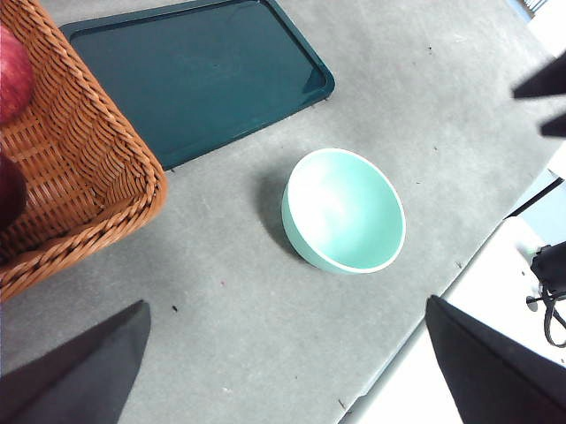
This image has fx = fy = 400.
Given a maximum fingertip travel of 420 mm, is the wicker basket near <97, 183> out of reach of the gripper? Reply YES or NO.

NO

Horizontal position check: is the wicker basket near <97, 183> right or left of the dark tray near <201, 74> in the image?

Left

With respect to the picture, does the wicker basket near <97, 183> head down or up to reach the dark tray near <201, 74>?

Up

